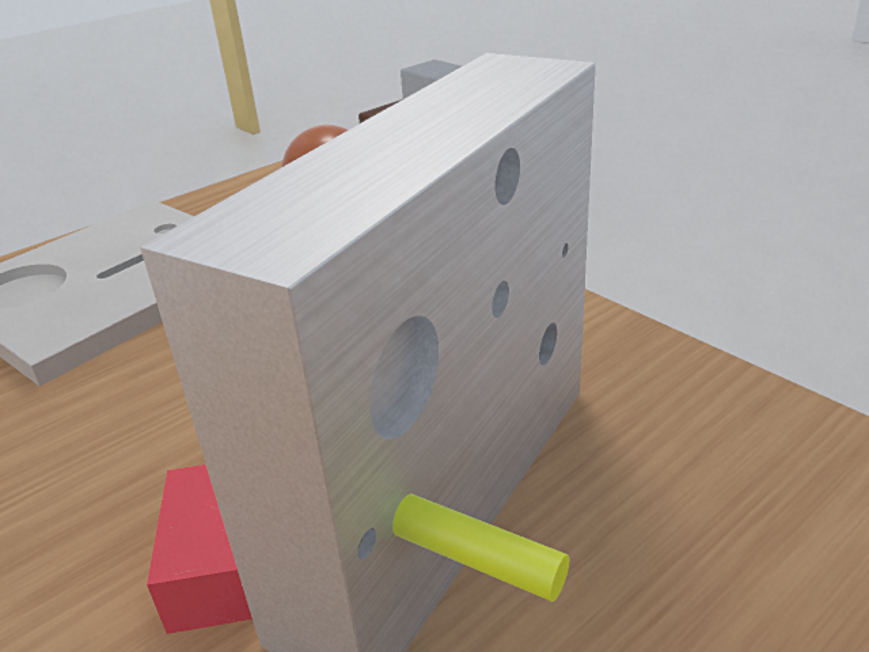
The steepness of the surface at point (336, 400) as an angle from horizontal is 90 degrees.
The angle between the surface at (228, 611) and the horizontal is 90 degrees.
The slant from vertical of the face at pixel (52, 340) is 90 degrees.
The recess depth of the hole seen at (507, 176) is 0.3 in.
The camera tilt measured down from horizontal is 33 degrees.
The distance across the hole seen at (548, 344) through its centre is 0.7 in.
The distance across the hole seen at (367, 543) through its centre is 0.4 in.
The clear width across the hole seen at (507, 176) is 0.7 in.
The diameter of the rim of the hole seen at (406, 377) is 1.5 in.
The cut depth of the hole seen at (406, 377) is 0.3 in.
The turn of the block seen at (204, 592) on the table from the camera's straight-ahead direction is 7 degrees.
